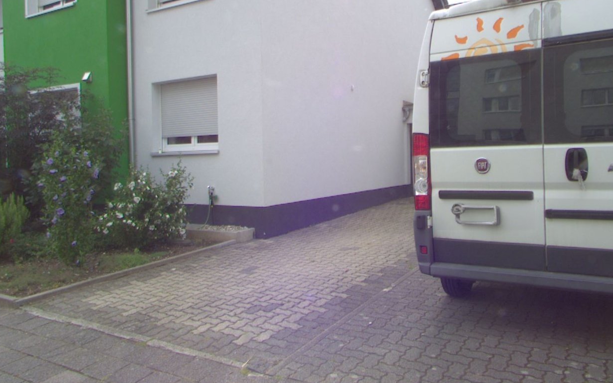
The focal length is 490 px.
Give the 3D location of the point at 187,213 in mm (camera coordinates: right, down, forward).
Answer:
(-1848, 324, 7714)

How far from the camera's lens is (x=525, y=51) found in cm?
348

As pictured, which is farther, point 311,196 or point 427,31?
point 311,196

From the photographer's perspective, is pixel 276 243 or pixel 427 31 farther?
pixel 276 243

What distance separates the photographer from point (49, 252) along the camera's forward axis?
7085mm

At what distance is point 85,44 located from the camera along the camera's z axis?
31.1 feet

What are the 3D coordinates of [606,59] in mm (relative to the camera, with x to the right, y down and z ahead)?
(2020, -852, 3190)

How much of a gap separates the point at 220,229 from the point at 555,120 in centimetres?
594

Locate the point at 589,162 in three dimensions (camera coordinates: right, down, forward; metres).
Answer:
(1.89, -0.19, 3.20)

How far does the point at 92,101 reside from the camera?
9451mm

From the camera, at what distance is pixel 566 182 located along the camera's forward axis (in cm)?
338

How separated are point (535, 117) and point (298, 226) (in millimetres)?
5866

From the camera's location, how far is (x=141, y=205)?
717 centimetres

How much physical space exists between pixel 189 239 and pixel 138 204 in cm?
128

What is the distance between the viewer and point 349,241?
771cm

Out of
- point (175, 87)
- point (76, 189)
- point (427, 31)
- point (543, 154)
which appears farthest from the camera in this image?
point (175, 87)

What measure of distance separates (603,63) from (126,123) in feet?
22.3

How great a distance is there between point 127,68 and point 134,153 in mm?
1601

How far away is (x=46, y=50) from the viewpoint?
10.2m

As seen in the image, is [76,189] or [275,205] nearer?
[76,189]

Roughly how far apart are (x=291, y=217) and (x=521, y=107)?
5.66 m

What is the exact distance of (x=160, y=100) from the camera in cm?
951

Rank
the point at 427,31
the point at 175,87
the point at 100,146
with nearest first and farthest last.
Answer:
the point at 427,31
the point at 100,146
the point at 175,87
